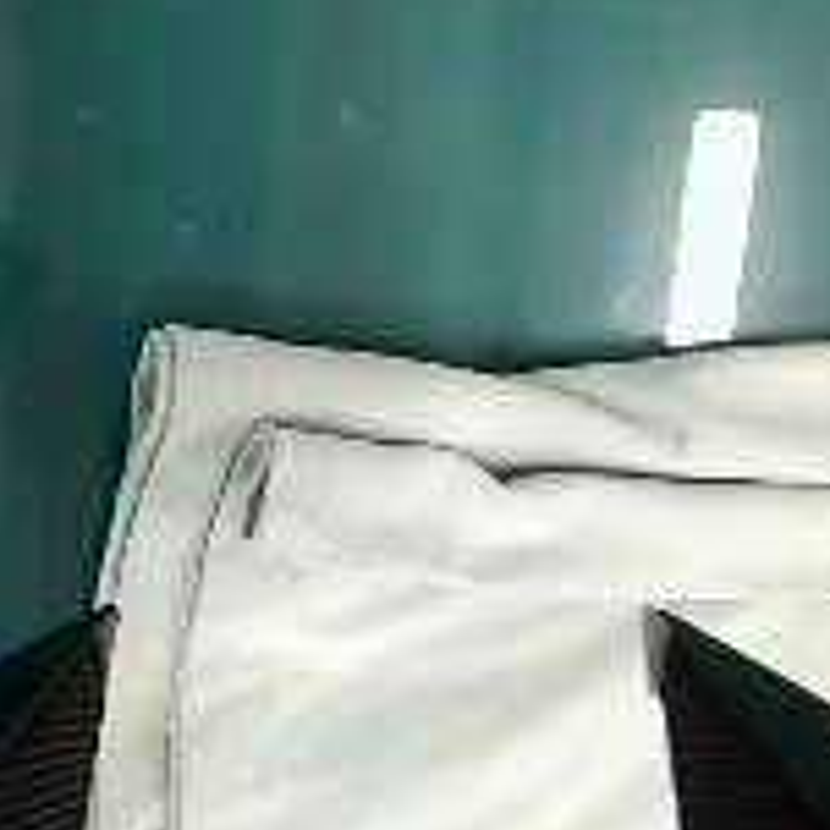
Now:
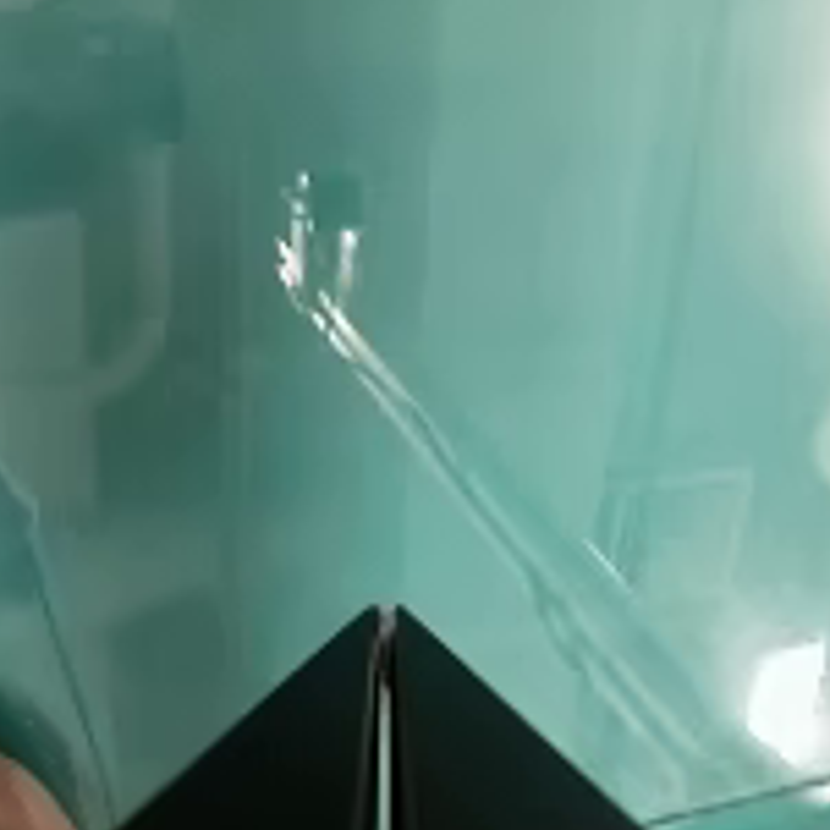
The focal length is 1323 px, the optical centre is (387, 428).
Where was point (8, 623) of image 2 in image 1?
out of view
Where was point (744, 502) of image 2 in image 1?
out of view
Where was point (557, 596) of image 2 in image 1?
out of view
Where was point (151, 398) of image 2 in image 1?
out of view
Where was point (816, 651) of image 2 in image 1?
out of view
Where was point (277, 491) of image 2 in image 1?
out of view
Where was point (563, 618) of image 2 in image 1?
out of view
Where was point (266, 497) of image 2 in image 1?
out of view
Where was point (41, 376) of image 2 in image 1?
out of view
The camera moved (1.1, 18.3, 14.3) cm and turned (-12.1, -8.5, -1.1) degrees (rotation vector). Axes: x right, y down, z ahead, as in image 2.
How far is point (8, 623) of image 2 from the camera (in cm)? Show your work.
In image 1: out of view, so can't triangulate
Estimated depth ≈ 28.3 cm
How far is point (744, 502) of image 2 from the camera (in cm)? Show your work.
In image 1: out of view, so can't triangulate
Estimated depth ≈ 33.2 cm
